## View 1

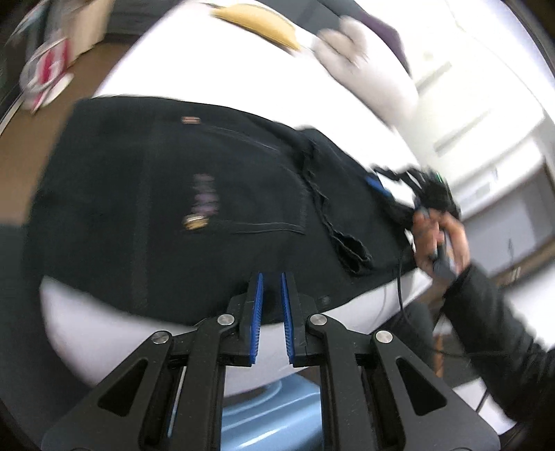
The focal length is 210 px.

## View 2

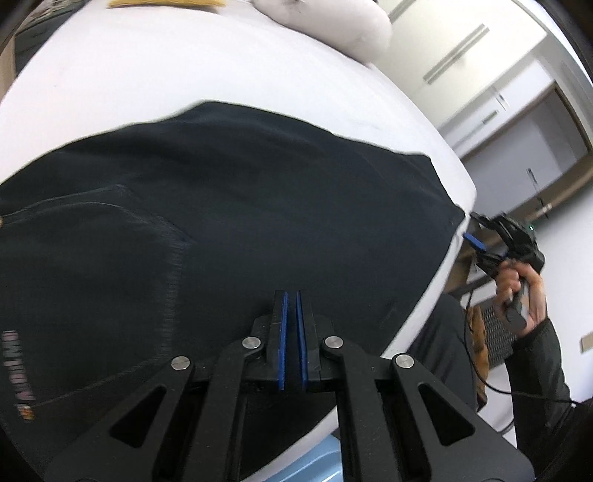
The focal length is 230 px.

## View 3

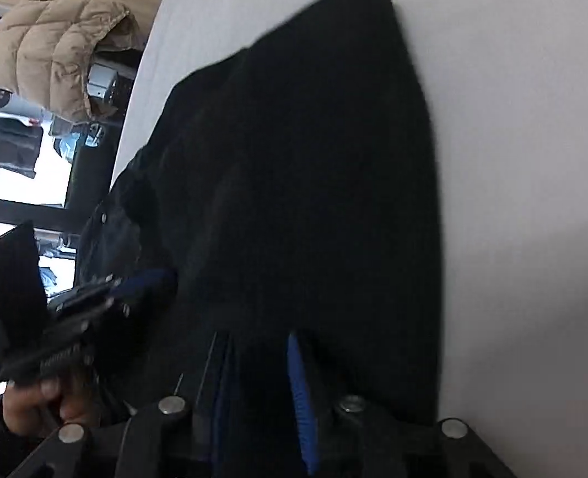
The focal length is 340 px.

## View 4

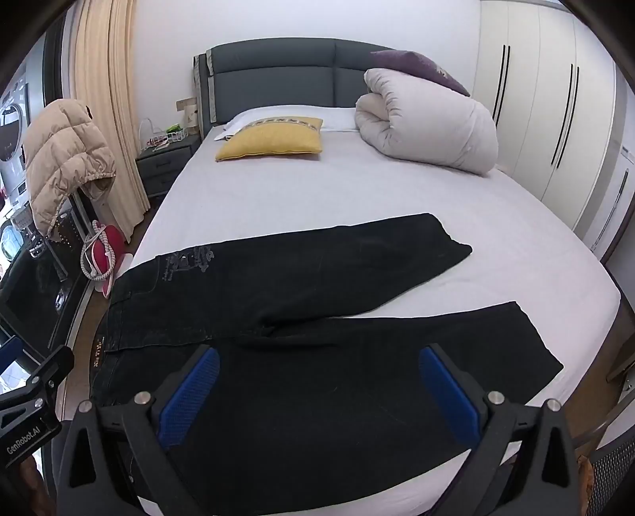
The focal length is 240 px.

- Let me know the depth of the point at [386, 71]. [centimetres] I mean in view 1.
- approximately 87.3 centimeters
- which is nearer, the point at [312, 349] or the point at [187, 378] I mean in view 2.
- the point at [187, 378]
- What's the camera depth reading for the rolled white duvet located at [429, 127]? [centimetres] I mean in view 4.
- approximately 82.4 centimeters
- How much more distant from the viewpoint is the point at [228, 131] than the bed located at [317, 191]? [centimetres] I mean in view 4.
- approximately 59.3 centimeters
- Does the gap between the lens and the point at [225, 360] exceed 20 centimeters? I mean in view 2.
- no
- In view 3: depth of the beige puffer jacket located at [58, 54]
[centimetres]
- approximately 92.2 centimeters
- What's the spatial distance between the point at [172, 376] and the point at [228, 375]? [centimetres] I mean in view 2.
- approximately 1.9 centimeters
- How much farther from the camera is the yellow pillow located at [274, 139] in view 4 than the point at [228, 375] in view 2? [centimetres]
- 81.0 centimeters
